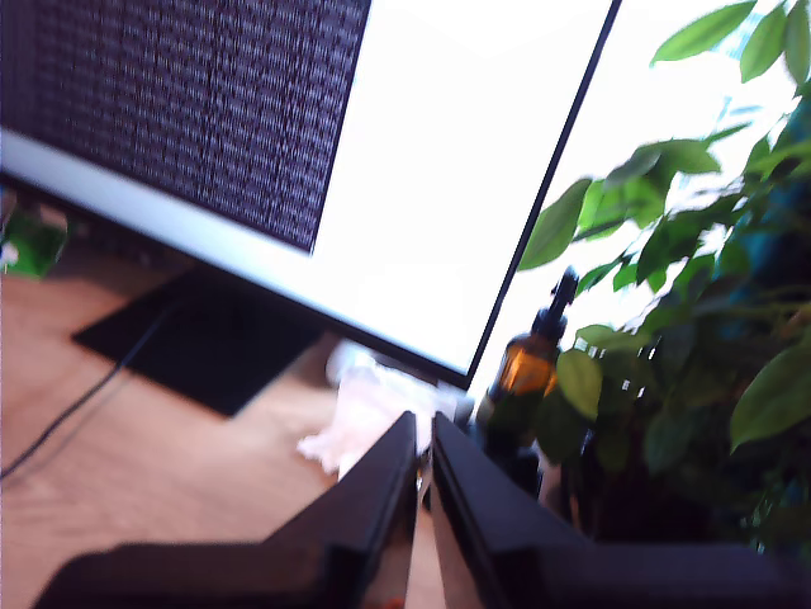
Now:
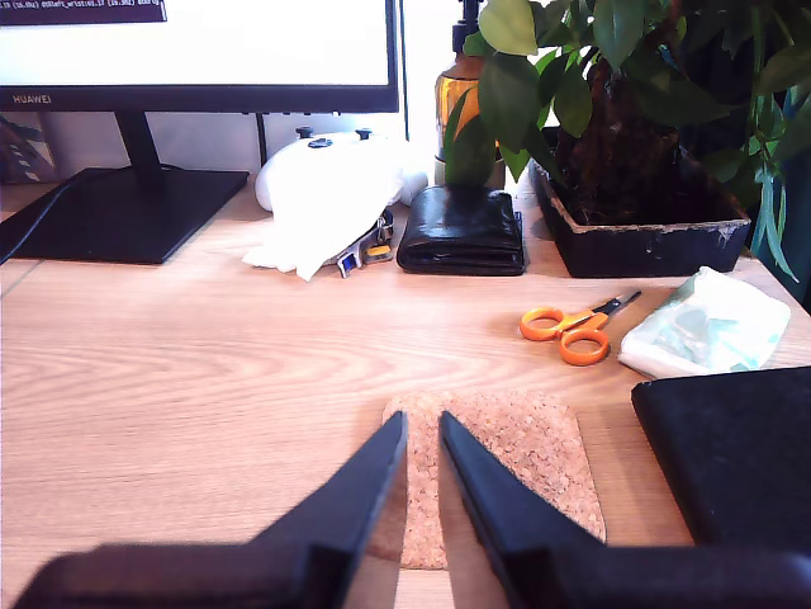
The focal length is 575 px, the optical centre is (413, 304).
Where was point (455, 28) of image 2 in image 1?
[541, 310]
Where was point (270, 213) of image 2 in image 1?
[332, 386]
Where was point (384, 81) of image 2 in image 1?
[465, 367]
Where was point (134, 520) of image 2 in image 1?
out of view
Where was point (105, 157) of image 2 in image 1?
hidden
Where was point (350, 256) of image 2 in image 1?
hidden
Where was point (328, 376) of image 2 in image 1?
out of view
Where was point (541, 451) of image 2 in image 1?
out of view
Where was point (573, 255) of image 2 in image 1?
hidden
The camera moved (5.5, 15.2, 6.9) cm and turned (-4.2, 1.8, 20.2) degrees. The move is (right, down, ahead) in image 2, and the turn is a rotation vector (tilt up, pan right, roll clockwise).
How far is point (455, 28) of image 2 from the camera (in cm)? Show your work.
In image 1: (541, 310)
Lens distortion: small
With the camera's turn undone = (541, 310) rotated by (4.2, -1.8, -20.2) degrees = (510, 227)
Disparity in y = 227 - 28 = 199 px
Pixels from centre = 227 - 304 = -77 px
Depth = (focal length × move down - pixels from centre × move ahead) / disparity = (575 × 15.2 - (-77) × 6.9) / 199 = (8740 - (-531.3)) / 199 = 9271.3 / 199 = 46.6 cm
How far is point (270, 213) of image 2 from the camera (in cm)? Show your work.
In image 1: (332, 386)
Lens distortion: small
With the camera's turn undone = (332, 386) rotated by (4.2, -1.8, -20.2) degrees = (341, 370)
Disparity in y = 370 - 213 = 157 px
Pixels from centre = 370 - 304 = 66 px
Depth = (focal length × move down - pixels from centre × move ahead) / disparity = (575 × 15.2 - 66 × 6.9) / 157 = (8740 - 455.4) / 157 = 8284.6 / 157 = 52.8 cm
